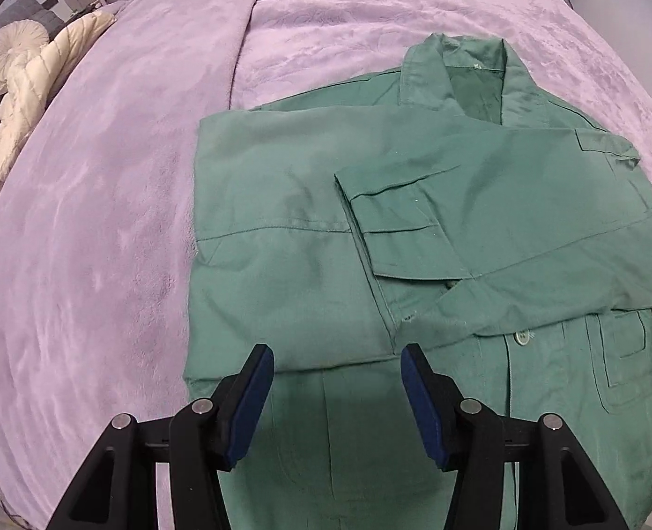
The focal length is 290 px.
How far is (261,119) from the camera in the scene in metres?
0.235

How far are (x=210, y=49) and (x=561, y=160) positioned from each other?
1.388ft

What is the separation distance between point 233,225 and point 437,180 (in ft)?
0.512

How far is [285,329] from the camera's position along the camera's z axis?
176mm

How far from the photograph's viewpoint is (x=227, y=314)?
7.16 inches

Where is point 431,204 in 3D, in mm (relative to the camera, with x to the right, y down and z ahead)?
(76, -44, 196)

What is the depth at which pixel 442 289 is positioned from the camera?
17.9 cm

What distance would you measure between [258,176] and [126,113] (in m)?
0.219

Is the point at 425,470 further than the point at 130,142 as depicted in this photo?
No

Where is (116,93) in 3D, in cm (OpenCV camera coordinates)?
(-27.7, -22.8, 25.5)

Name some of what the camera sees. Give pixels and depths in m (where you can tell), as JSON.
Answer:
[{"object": "lilac plush blanket", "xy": [100, 260], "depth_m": 0.218}, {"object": "cream quilted garment", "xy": [30, 92]}, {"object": "round cream cushion", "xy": [6, 54]}, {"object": "green button-up shirt", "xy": [428, 218], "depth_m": 0.193}]

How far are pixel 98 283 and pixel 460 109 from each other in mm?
390

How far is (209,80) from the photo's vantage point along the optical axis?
0.263 m

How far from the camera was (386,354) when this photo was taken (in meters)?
0.169

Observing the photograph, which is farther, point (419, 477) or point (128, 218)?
point (128, 218)

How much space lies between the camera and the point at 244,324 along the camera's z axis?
17.8 cm

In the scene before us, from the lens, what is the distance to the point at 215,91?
0.261 m
